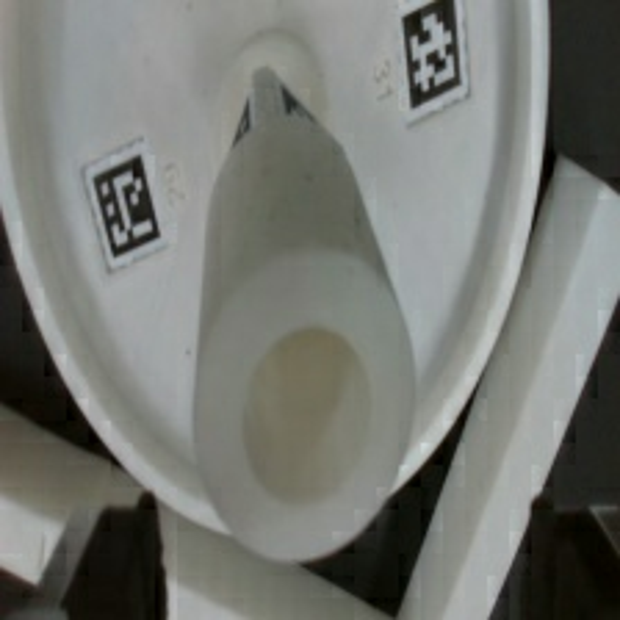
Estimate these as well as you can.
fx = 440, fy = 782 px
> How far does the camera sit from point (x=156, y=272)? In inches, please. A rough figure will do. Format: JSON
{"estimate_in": 7}
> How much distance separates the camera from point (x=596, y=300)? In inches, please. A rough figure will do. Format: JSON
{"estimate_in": 7}
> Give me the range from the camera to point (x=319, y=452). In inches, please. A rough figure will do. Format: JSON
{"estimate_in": 4}
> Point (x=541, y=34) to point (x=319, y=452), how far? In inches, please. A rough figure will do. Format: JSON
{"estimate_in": 5}
